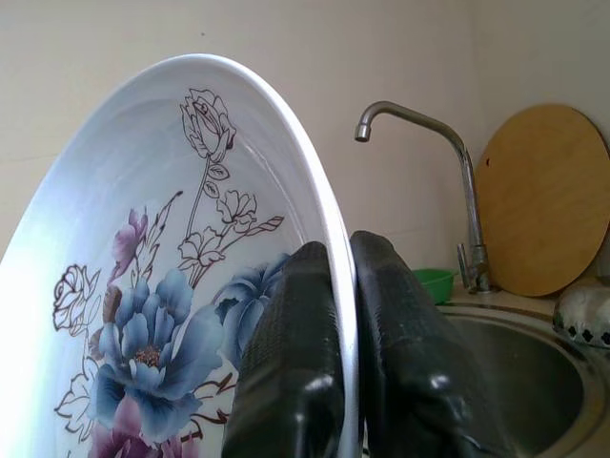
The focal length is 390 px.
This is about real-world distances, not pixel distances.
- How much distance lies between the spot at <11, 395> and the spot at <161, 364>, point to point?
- 0.086 m
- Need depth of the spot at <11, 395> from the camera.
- 0.174 m
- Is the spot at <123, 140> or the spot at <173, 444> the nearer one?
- The spot at <173, 444>
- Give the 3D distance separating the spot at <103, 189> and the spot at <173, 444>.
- 0.121 m
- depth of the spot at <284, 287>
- 0.072 m
